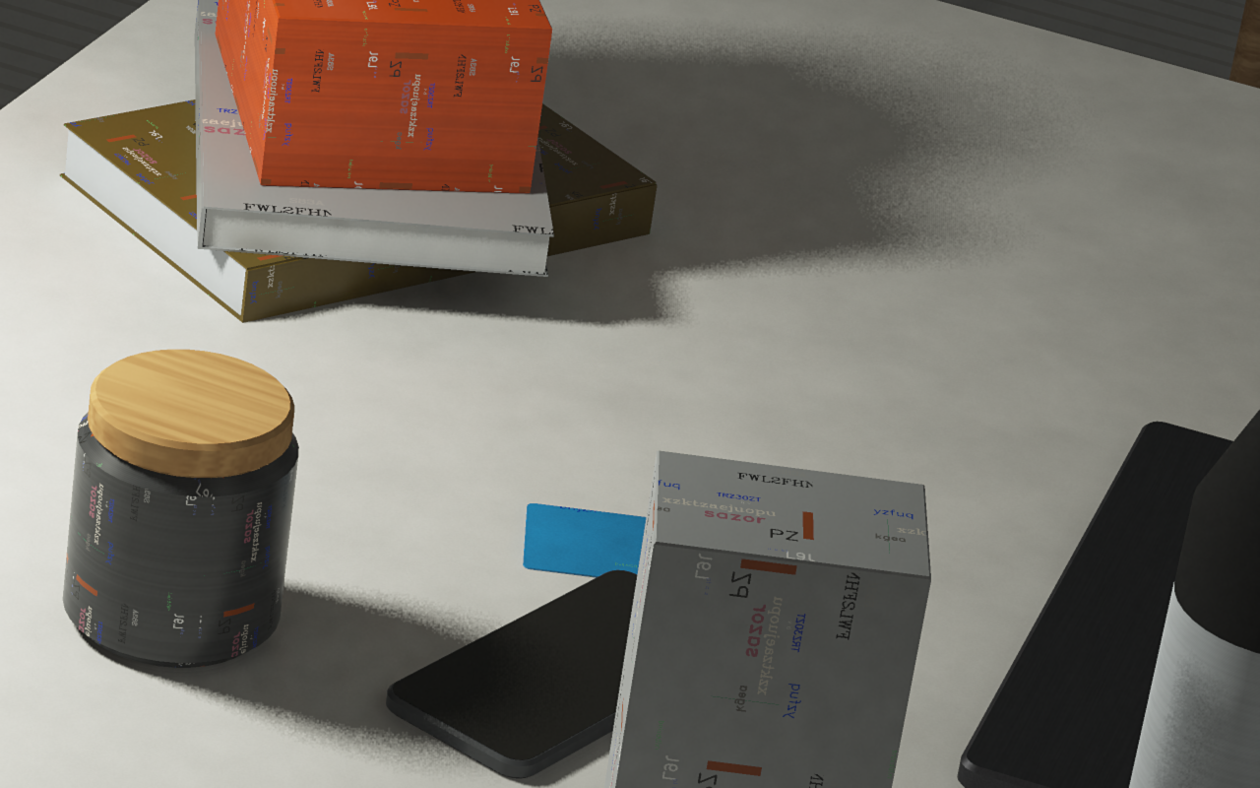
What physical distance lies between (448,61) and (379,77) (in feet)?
0.103

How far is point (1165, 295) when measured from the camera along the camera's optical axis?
221.5cm

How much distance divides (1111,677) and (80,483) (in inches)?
16.54

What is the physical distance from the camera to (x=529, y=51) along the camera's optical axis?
81.59 inches

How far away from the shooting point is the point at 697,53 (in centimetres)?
239.1

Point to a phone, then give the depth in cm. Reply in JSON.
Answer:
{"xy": [529, 682], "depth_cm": 181.7}

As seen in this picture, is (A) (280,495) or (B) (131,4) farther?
(B) (131,4)

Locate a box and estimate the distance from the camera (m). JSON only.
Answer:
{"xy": [389, 91], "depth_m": 2.068}

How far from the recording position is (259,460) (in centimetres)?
177.4

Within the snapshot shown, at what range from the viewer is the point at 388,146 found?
2.081 meters

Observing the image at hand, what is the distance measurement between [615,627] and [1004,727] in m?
0.161

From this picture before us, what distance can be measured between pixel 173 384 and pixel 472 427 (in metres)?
0.238

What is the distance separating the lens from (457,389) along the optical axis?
2.038 meters

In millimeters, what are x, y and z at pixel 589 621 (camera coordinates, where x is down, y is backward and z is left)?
(91, -1864, 16)

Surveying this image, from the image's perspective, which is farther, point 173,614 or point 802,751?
point 173,614

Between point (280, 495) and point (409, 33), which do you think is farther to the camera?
point (409, 33)

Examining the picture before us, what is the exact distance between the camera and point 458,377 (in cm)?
204.7

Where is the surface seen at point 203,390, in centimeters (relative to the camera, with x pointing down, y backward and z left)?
(-0.1, -179.7, 16.4)

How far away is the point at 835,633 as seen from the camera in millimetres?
1606
